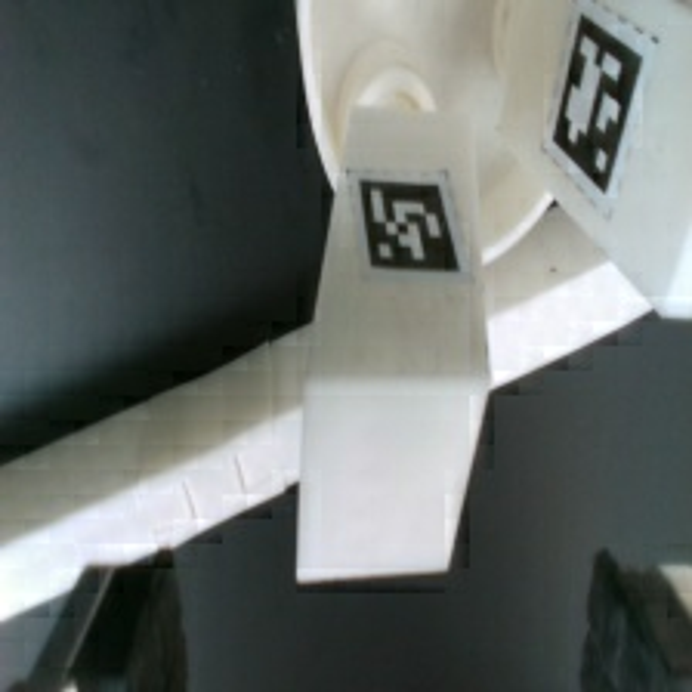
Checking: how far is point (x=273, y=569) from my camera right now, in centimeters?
25.4 cm
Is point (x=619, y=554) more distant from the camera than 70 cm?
no
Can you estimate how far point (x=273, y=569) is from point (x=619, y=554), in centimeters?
20.8 cm
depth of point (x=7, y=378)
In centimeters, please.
19.7 cm
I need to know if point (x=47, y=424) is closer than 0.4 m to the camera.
yes
